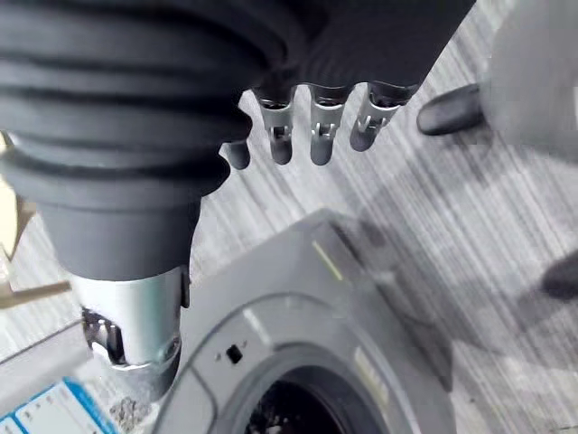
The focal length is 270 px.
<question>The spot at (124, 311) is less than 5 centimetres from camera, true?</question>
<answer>No.</answer>
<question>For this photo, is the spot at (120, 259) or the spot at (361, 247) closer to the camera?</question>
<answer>spot at (120, 259)</answer>
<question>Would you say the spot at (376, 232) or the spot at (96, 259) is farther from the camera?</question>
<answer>spot at (376, 232)</answer>
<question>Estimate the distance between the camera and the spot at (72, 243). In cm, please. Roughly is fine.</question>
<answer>7</answer>
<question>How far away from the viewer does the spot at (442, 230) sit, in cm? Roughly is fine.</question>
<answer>55</answer>
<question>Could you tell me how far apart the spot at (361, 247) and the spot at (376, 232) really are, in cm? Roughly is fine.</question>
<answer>5</answer>
